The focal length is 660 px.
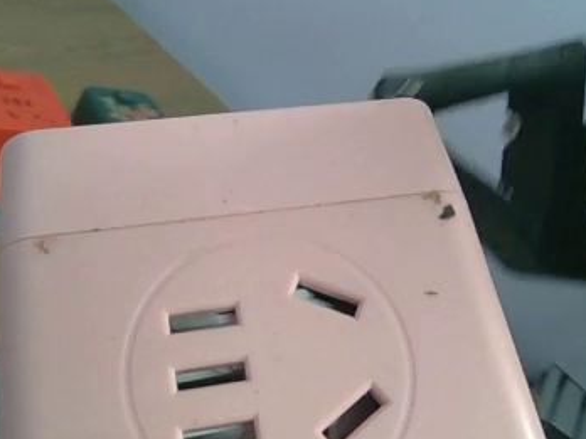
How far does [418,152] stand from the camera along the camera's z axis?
0.086m

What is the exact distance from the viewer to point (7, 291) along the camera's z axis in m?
0.073

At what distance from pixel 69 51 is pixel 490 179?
1.448ft

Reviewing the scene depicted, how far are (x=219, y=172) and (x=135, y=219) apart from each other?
12 mm

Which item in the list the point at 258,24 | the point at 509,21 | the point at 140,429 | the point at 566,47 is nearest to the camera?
the point at 140,429

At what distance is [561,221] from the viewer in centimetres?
17.7

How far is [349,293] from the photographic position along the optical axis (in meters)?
0.077

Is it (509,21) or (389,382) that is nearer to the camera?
(389,382)

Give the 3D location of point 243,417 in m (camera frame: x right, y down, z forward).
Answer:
(-0.005, 0.021, 0.069)

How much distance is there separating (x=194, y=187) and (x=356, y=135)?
0.022 m

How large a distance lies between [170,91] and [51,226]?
65.2 centimetres

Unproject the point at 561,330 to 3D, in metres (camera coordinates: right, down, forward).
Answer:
(0.281, 0.116, 0.689)

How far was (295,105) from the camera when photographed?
766 millimetres

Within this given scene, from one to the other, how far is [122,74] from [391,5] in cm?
28.5

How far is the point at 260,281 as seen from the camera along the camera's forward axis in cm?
7.6

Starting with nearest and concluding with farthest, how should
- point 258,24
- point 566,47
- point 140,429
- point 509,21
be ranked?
point 140,429, point 566,47, point 509,21, point 258,24

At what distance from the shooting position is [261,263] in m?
0.077

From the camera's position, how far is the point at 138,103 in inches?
18.41

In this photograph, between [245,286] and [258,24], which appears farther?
[258,24]

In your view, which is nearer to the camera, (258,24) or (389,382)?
(389,382)

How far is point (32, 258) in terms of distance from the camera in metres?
0.074

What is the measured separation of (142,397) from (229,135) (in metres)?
0.034

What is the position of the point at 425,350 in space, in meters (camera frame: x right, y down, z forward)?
(0.015, 0.015, 0.075)
